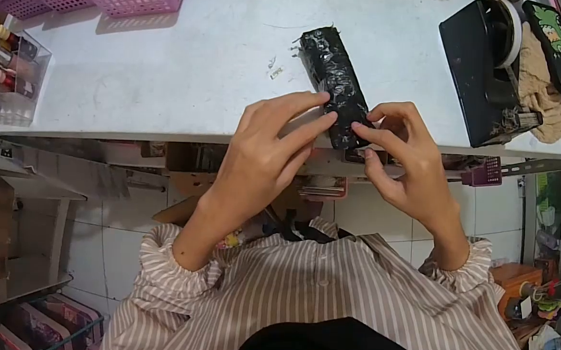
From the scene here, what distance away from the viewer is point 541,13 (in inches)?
10.02

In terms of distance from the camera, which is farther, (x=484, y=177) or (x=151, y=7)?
(x=484, y=177)

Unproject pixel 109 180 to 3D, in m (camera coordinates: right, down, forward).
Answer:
(-0.514, 0.024, 0.781)

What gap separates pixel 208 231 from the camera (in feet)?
0.911

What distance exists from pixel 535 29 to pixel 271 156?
402mm

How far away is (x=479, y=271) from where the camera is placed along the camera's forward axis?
295 millimetres

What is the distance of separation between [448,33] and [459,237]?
0.240 m

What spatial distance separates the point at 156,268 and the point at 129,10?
302mm

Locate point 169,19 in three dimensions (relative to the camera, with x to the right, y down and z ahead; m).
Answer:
(-0.135, -0.176, 0.292)

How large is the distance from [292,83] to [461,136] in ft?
0.634

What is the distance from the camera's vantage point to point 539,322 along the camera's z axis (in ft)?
2.862

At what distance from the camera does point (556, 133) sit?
266mm

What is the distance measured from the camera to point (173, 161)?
579mm

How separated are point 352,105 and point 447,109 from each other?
0.393 feet

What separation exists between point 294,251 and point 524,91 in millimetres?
383

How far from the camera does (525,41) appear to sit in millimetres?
250

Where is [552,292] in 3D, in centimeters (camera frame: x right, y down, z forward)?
(116.6, 56.1, 80.4)

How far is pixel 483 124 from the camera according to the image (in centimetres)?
25.3

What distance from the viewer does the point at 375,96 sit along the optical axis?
0.283 metres
